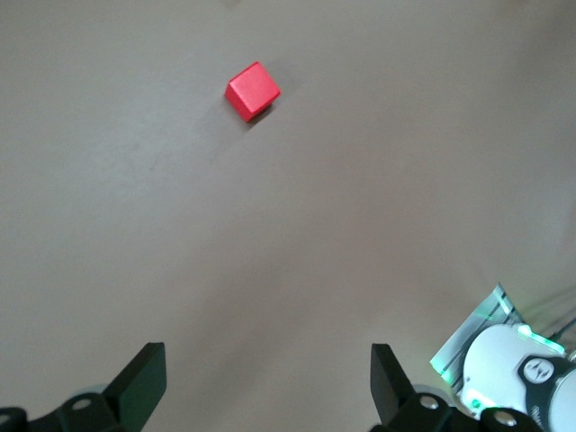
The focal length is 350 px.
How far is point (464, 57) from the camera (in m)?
0.590
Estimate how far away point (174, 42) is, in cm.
44.7
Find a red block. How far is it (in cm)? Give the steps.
Pixel: (253, 90)
Edges: (233, 105), (270, 76)
Span in pixels = √((270 − 233)² + (105 − 76)²) = 47 px
Physical span ≈ 6.0 cm
Depth = focal length × physical span / span in pixels = 350 × 6.0 / 47 = 44.7 cm
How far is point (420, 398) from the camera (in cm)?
10.7
